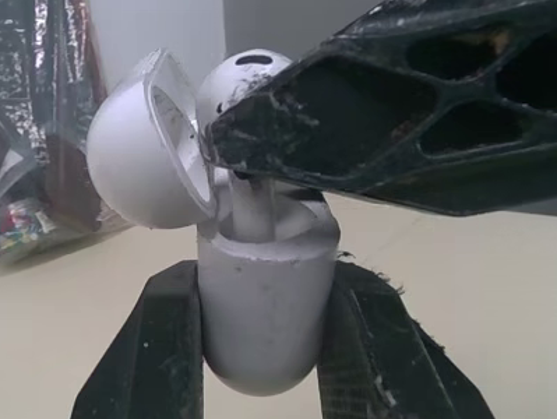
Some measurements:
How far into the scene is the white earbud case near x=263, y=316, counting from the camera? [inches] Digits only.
3.0

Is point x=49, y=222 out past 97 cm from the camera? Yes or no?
No

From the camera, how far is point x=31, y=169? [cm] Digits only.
48.1

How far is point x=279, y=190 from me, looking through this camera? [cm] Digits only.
7.7

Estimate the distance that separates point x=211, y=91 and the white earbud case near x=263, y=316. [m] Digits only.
0.032

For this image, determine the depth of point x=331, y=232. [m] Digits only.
0.077

